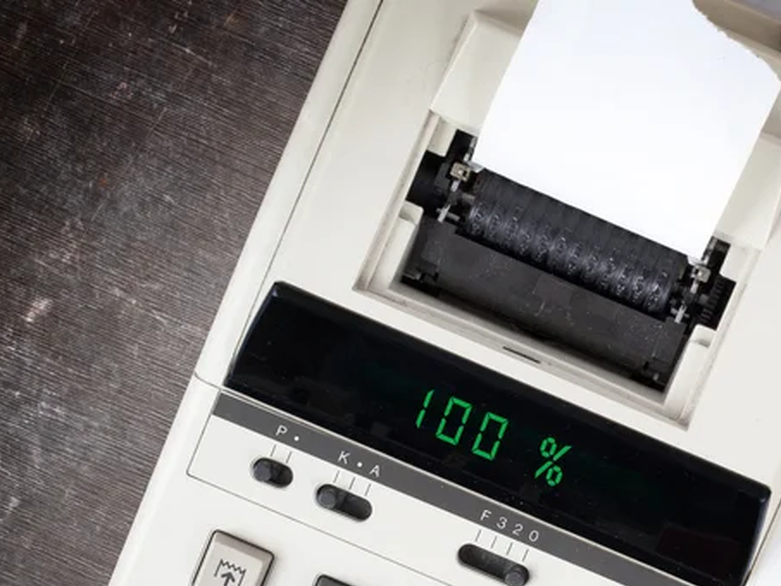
Question: Checking: how far is the black display panel at (502, 440) from the black rubber roller at (573, 245)?
Answer: My estimate is 0.048m.

Question: From this vantage point, how far off is the black display panel at (502, 440)?
Answer: The camera is 0.407m from the black display panel at (502, 440).

Question: What depth would a depth sensor at the camera report for the black rubber roller at (573, 245)?
Answer: 0.402m or so.

Question: Which of the spot at pixel (412, 412) and the spot at pixel (33, 461) is at the greater distance from the camera?
Answer: The spot at pixel (33, 461) is further away.

